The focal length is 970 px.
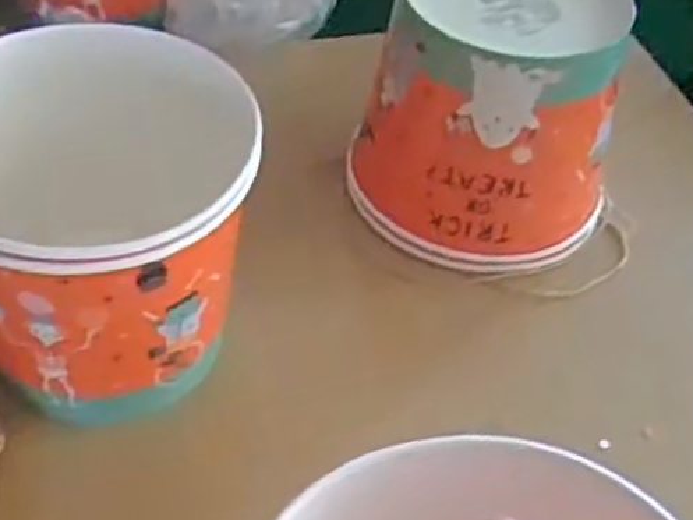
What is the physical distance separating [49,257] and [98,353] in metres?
0.064

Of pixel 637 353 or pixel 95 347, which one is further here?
pixel 637 353

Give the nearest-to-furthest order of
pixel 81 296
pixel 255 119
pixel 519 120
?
pixel 81 296 → pixel 255 119 → pixel 519 120

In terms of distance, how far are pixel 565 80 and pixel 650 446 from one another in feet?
0.655

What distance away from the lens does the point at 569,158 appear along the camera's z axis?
55.7 cm

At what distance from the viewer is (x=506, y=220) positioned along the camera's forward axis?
0.570 metres

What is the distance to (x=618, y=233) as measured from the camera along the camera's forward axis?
24.43 inches

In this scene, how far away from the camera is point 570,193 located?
22.78 inches

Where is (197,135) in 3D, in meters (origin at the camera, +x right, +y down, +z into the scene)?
(-0.070, -0.059, 0.456)

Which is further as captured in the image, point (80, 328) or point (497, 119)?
point (497, 119)

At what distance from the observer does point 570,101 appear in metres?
0.532

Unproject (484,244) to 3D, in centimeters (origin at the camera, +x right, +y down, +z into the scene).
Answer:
(8.3, -0.9, 58.7)

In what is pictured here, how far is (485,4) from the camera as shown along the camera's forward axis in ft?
1.820

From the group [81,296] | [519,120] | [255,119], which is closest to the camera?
[81,296]

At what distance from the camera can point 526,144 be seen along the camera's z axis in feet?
1.756

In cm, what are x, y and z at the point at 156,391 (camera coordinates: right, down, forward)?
(-9.5, 6.6, 48.7)

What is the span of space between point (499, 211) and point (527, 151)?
0.043 m

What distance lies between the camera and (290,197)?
0.660 meters

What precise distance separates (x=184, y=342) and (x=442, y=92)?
19.6cm

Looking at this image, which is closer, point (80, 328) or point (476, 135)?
point (80, 328)

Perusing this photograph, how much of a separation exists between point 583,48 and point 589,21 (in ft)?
0.080

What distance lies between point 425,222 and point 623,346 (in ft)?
0.448

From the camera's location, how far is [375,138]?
0.587 m
